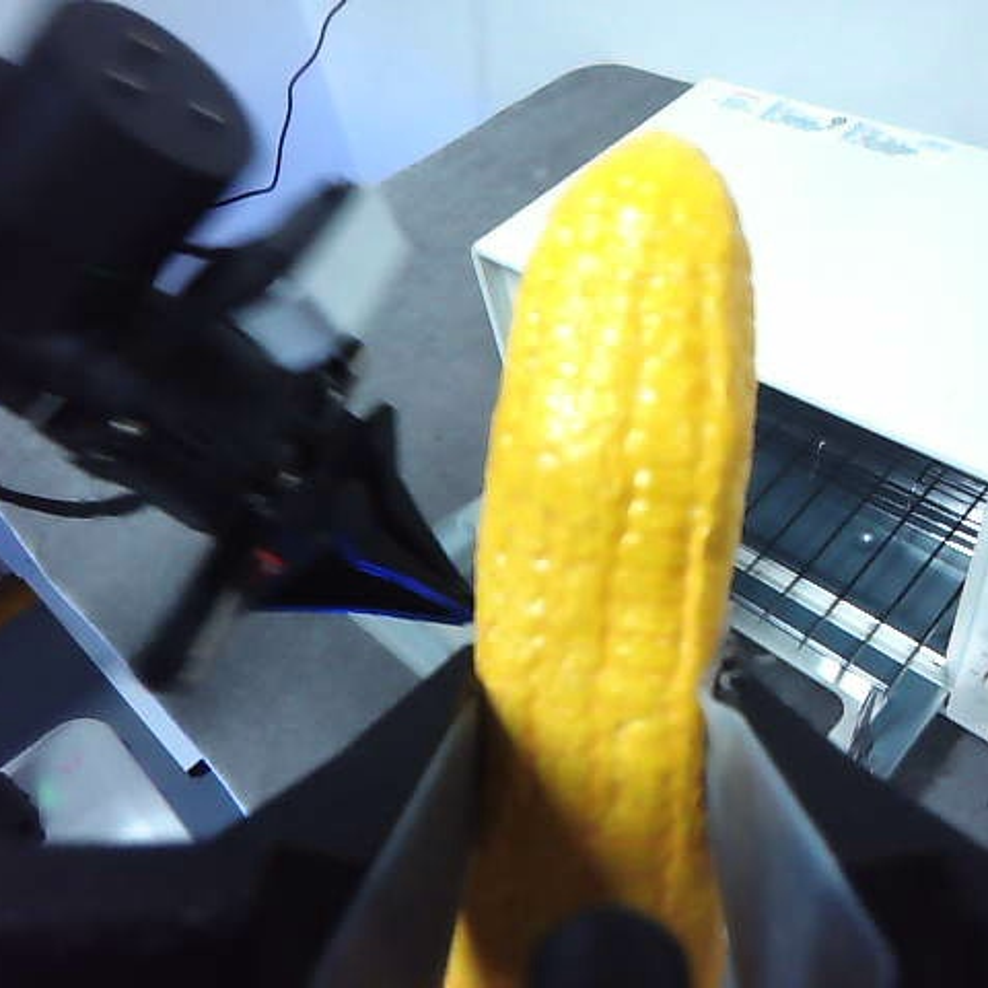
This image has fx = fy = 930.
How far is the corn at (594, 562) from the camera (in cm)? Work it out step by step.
Physical size: about 3.2 cm
Opposite edges: (477, 556), (730, 570)
Size in the image = sqrt((730 - 477)^2 + (570 - 556)^2) = 253 px
Depth = focal length * physical size / size in the image = 930 * 3.2 / 253 = 11.8 cm
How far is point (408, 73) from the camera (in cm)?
133.6
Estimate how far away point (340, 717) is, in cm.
54.1
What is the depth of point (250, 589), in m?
0.316
